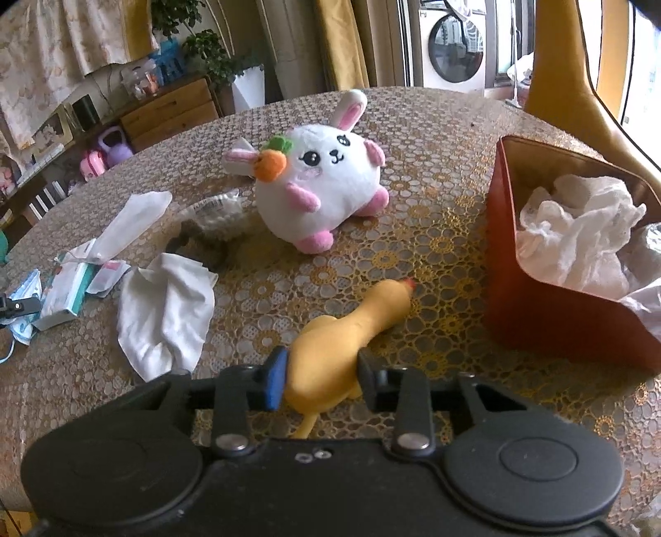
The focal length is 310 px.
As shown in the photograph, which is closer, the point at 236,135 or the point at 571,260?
the point at 571,260

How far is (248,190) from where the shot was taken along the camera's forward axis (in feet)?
1.096

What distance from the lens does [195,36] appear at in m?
1.165

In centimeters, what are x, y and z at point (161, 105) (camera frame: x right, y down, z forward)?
(-84.5, -90.7, 123.4)

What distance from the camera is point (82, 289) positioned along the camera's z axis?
268 millimetres

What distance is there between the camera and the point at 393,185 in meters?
0.296

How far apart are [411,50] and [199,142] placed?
1.428 meters

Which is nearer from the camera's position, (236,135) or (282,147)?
(282,147)

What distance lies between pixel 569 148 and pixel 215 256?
49.5 cm

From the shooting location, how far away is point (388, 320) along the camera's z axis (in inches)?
7.16

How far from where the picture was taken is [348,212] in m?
0.235

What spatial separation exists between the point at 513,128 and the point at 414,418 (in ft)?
1.573

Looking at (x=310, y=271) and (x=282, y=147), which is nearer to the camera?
(x=282, y=147)

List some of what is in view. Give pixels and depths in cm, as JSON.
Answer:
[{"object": "red box", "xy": [549, 318], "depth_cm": 13.5}, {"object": "yellow rubber chicken", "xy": [342, 351], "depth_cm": 13.6}, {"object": "crumpled white cloth", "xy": [165, 310], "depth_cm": 21.6}, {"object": "white plush bunny", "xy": [322, 186], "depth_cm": 20.8}]

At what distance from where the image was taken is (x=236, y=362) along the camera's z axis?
0.646ft

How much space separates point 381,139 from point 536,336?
31.2cm

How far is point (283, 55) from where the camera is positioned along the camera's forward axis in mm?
1336

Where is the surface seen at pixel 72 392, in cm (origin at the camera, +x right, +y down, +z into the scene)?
(-22.8, 10.0, 19.4)
